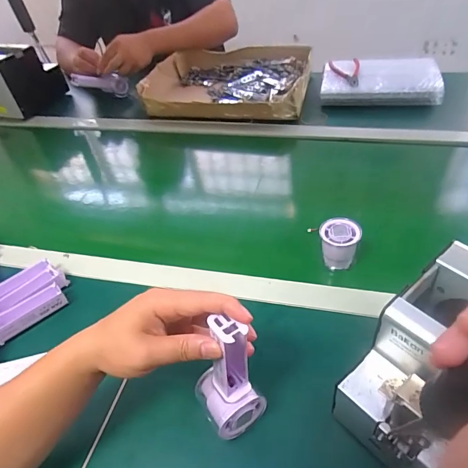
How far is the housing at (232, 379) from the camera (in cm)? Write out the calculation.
Endpoints: (210, 315), (240, 434)
Physical span ≈ 12.2 cm
Span in pixels = √((240 - 210)² + (434 - 315)²) = 123 px
Focal length ≈ 370 px
Depth = focal length × physical span / span in pixels = 370 × 12.2 / 123 = 36.7 cm
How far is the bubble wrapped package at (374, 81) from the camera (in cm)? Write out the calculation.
Endpoints: (322, 81), (443, 81)
Physical span ≈ 29.5 cm
Span in pixels = 443 - 322 = 121 px
Depth = focal length × physical span / span in pixels = 370 × 29.5 / 121 = 90.2 cm
